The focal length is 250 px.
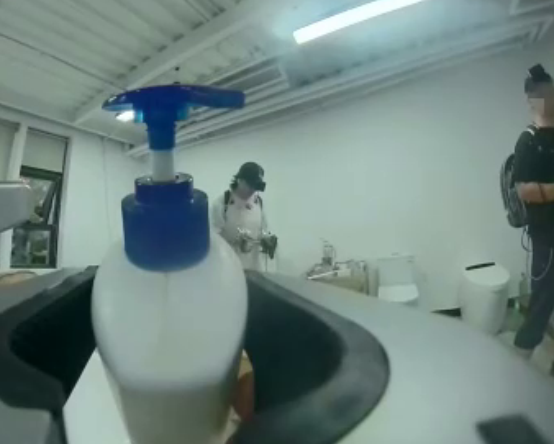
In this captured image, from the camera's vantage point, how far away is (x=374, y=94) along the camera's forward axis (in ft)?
8.984

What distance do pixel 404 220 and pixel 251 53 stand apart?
2356 mm

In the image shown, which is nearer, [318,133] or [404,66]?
[404,66]

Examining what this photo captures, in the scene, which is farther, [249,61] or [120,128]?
[120,128]

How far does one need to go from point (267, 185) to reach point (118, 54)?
2.375 meters

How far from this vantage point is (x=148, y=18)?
1.389 metres

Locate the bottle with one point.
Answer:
(168, 357)

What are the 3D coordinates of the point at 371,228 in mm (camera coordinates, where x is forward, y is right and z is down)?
(2853, 1010, 93)

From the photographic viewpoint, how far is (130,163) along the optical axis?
3779 millimetres

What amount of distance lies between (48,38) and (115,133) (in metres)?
2.173

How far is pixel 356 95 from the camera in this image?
2767 millimetres

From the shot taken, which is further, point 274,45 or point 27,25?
point 274,45

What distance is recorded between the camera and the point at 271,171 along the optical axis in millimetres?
3225

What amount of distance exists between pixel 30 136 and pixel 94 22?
2.288 metres

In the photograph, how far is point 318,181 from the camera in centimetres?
302.1

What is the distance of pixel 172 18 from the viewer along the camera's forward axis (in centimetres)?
147.9

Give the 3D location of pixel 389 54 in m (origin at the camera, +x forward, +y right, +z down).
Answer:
(2.593, 1.473, -1.802)

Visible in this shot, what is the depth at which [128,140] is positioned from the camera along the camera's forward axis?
3543 millimetres
